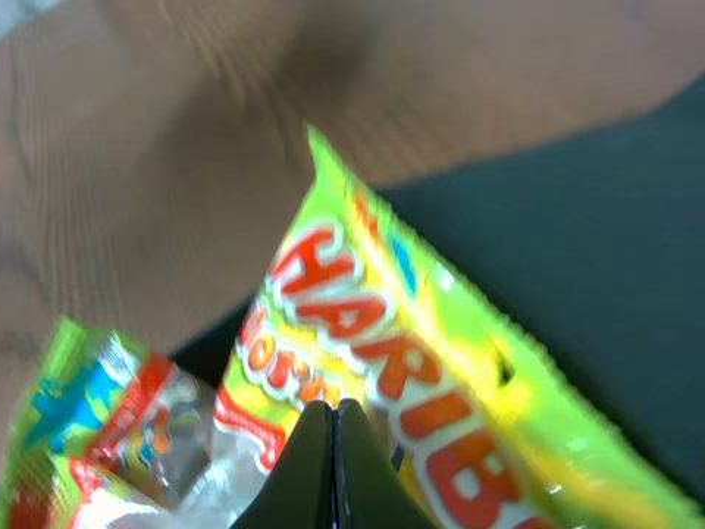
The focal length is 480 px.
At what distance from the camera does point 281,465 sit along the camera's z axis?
0.225 feet

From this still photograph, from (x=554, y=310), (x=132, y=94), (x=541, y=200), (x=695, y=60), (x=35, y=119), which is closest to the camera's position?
(x=554, y=310)

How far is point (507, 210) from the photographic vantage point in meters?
0.24

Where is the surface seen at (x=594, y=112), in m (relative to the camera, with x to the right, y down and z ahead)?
(0.127, -0.080, 0.256)

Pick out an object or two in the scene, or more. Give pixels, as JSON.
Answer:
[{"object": "green-yellow Haribo packet", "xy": [450, 366]}]

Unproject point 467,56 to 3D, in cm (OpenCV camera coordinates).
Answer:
(7.5, -13.5, 31.3)

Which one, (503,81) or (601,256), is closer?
(601,256)

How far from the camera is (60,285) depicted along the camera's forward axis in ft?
1.00

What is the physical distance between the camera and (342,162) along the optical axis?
0.29 meters

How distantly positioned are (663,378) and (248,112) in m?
0.30

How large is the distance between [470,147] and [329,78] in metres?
0.13

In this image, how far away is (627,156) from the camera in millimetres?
235

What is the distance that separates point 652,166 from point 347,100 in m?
0.18

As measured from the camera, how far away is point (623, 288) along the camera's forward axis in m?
0.20

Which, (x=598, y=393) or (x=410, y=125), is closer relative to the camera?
(x=598, y=393)

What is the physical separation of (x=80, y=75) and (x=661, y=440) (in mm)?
571

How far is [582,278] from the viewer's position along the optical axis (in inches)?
8.17

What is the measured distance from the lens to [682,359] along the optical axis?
0.18 metres
